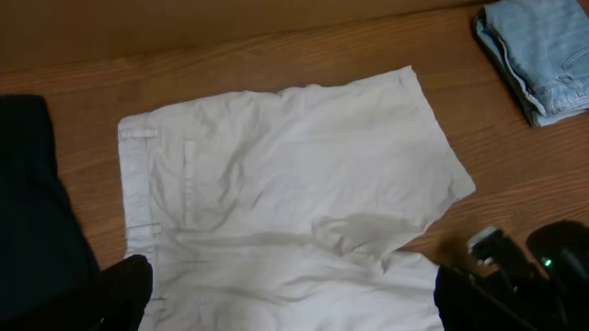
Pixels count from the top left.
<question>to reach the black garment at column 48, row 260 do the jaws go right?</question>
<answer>nope</answer>
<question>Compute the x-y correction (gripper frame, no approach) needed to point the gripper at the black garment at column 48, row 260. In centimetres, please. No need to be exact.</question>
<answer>left by 32 cm, down by 21 cm</answer>
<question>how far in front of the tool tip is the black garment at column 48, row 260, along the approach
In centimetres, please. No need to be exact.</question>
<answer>22 cm</answer>
